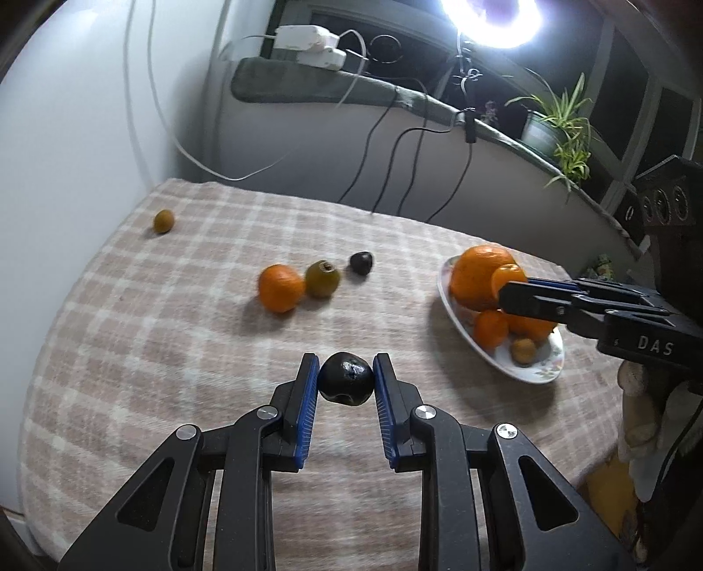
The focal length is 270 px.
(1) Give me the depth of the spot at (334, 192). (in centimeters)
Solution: roughly 50.1cm
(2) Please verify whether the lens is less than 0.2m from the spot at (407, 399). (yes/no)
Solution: yes
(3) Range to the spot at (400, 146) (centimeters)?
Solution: roughly 44.7cm
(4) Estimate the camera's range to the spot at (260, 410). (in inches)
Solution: roughly 3.1in
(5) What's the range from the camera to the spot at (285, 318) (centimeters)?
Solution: roughly 21.4cm
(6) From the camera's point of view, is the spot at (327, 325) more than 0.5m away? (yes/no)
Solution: no
